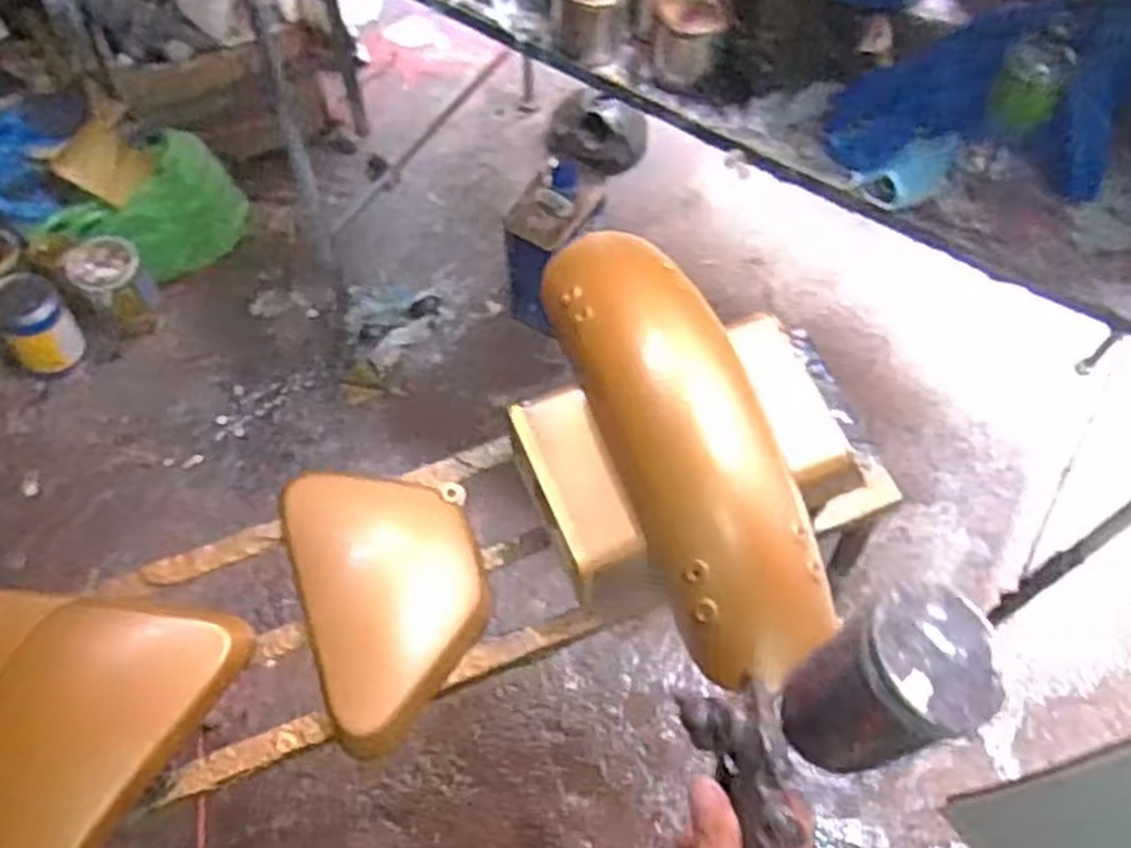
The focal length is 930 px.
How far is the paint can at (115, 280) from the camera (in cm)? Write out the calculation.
Edges: (78, 242), (154, 327)
Physical span ≈ 18.9 cm
Span in pixels = √((154 − 78)² + (327 − 242)²) = 114 px
Depth = focal length × physical span / span in pixels = 930 × 18.9 / 114 = 154.2 cm
